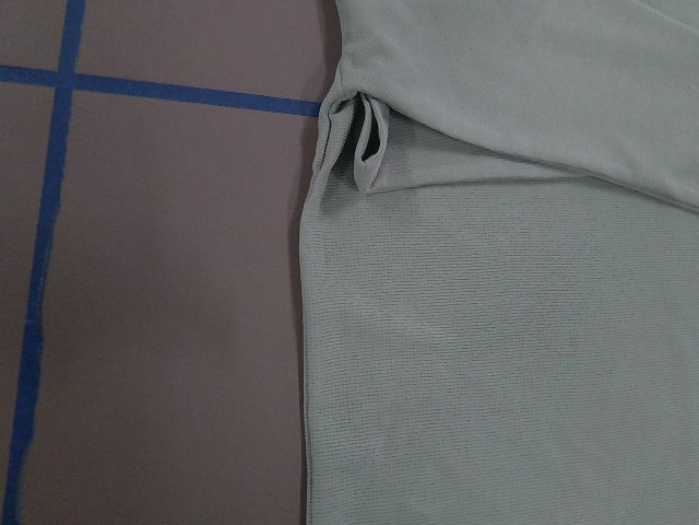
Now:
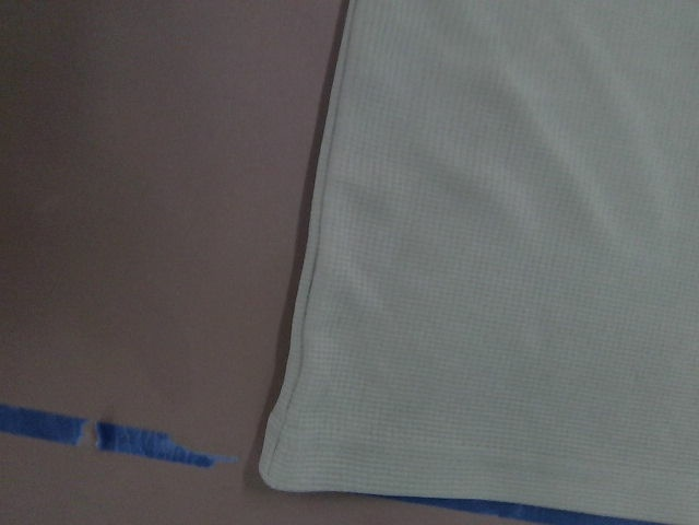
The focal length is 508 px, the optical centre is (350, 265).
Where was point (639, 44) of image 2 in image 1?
[493, 457]
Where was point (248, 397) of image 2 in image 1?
out of view
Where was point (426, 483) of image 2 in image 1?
out of view
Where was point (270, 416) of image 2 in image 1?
out of view
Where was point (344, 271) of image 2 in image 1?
out of view
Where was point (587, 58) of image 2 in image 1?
[464, 478]
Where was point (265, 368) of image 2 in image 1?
out of view
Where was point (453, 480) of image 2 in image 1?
out of view
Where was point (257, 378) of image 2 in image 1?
out of view
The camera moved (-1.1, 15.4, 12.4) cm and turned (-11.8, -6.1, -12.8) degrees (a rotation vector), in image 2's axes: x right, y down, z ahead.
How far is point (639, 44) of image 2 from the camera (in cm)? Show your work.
Match in image 1: (493, 457)
Lens distortion: small
Corrected for the turn = (493, 457) rotated by (11.8, 6.1, 12.8) degrees = (508, 381)
Shift in y = 381 - 44 = 337 px
Pixels from centre = 381 - 265 = 116 px
Depth = (focal length * move down - pixels from centre * move ahead) / shift = (508 * 15.4 - 116 * 12.4) / 337 = (7823.2 - 1438.4) / 337 = 6384.8 / 337 = 18.9 cm
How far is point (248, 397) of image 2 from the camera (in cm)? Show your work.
Match in image 1: out of view, so can't triangulate
Depth: about 18.2 cm
